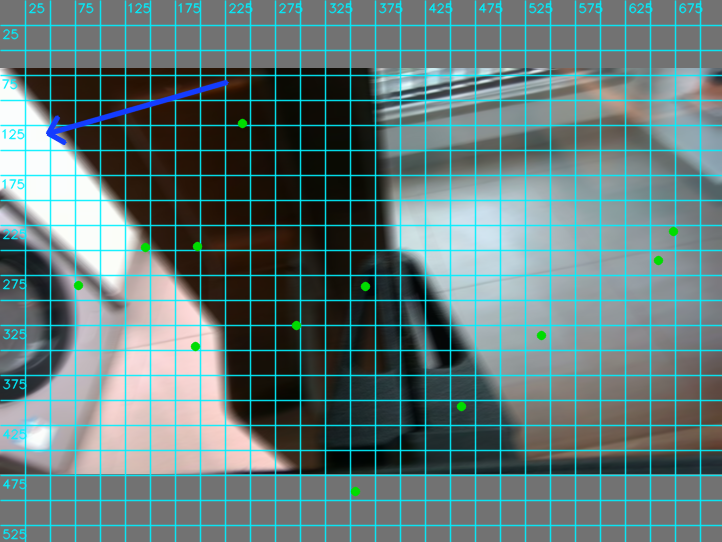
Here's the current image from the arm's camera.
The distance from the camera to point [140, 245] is 1.76 metres.
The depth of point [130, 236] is 1.71 metres.
